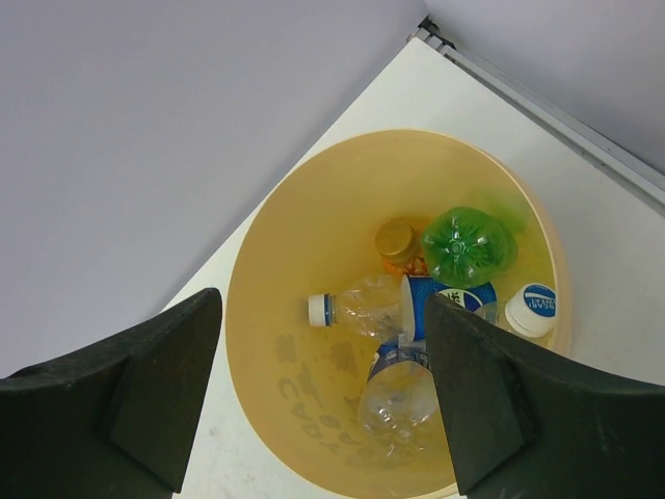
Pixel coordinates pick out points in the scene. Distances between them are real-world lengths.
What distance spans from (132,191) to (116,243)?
99mm

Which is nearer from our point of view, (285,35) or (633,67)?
(633,67)

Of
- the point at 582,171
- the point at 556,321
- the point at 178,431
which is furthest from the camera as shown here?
the point at 582,171

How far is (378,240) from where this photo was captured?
40.1 centimetres

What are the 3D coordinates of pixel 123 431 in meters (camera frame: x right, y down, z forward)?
(-0.041, 0.036, 0.079)

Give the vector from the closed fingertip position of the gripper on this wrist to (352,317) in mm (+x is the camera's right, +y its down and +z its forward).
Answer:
(24, 46, 230)

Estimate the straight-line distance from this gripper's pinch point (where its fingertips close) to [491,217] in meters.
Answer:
0.187

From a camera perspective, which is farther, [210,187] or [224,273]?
[224,273]

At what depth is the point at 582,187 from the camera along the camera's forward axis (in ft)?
1.382

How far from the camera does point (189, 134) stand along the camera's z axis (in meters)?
0.550

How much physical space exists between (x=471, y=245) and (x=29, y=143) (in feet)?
1.604

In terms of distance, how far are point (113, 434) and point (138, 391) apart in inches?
0.43

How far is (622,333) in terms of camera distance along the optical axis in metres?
0.372

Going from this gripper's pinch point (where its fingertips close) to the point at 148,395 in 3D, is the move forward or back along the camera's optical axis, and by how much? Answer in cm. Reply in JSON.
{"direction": "back", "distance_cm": 6.0}

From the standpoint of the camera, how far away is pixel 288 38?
522 millimetres

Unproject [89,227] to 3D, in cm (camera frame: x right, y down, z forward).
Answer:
(-34.1, -3.0, 57.5)

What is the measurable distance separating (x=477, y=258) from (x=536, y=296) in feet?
0.147

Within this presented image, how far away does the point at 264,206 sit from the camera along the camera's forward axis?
324mm

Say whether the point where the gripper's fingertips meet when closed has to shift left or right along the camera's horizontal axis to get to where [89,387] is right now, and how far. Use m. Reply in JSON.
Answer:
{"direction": "left", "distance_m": 0.038}

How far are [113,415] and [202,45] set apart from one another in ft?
1.626

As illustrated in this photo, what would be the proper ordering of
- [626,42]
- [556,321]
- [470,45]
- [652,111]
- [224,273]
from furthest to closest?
[224,273] → [470,45] → [652,111] → [626,42] → [556,321]

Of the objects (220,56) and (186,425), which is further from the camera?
(220,56)

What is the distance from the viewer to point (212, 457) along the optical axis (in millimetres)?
609

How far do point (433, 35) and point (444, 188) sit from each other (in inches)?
15.81

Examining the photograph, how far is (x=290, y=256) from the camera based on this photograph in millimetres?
362

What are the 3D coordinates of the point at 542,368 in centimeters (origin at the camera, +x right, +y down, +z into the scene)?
(4.1, 2.3, 7.8)

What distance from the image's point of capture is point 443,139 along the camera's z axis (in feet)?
0.832
